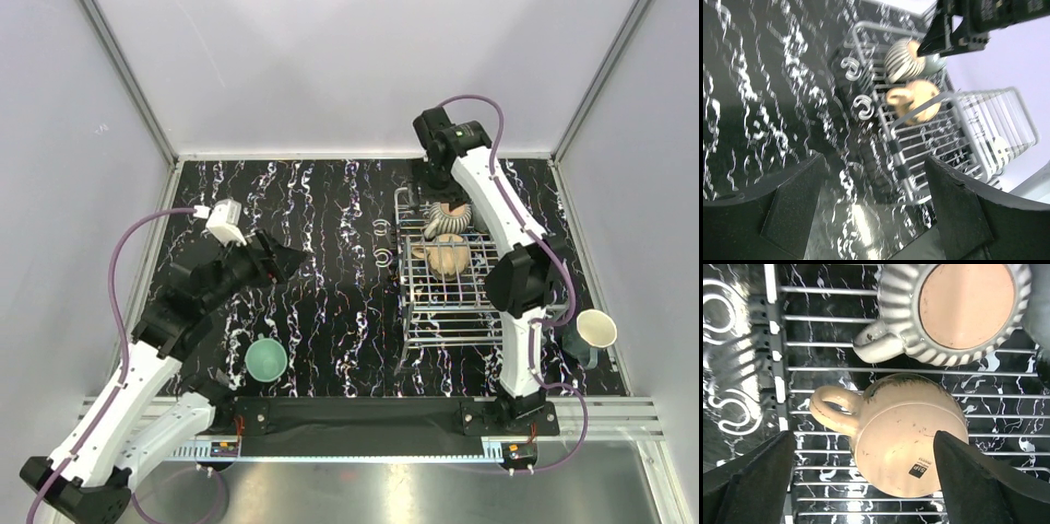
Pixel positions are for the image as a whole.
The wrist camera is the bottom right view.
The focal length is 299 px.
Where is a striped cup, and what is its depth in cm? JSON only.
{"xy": [955, 288], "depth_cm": 17.5}
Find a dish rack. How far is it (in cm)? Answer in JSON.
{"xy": [769, 288], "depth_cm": 21.9}
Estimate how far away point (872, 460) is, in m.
0.227
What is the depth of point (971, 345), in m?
0.194
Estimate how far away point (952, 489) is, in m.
0.119
